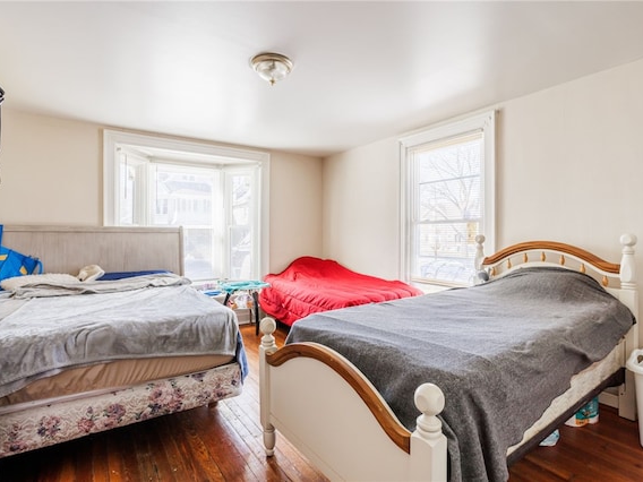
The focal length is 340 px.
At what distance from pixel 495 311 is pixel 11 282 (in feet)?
11.5

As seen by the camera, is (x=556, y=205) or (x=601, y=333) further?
(x=556, y=205)

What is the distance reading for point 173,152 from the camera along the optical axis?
400 centimetres

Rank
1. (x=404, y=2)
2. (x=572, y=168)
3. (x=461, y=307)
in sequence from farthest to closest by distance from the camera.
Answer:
(x=572, y=168), (x=461, y=307), (x=404, y=2)

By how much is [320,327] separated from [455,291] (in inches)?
53.2

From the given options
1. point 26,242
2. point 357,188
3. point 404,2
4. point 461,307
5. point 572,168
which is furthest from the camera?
point 357,188

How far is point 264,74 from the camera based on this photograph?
7.29ft

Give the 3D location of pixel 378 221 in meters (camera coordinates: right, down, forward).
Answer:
(0.70, -0.24, 4.14)

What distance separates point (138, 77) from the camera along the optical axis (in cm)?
244

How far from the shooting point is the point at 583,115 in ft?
8.03

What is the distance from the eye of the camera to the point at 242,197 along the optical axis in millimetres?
4660

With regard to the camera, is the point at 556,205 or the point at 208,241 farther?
the point at 208,241

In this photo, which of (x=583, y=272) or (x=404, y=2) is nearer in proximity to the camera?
(x=404, y=2)

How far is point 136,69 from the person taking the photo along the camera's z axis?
7.61ft

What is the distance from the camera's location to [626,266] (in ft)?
6.90

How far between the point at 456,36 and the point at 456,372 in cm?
183

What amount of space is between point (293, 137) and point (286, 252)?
5.25 feet

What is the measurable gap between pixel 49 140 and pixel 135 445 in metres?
2.96

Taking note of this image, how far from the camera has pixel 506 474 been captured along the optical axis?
1.05 metres

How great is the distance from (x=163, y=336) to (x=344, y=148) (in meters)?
3.38

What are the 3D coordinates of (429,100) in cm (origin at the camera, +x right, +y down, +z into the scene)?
(90, -117, 282)

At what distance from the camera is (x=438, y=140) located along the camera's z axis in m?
3.41

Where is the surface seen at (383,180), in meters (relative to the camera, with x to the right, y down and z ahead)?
(0.74, -0.73, 4.07)
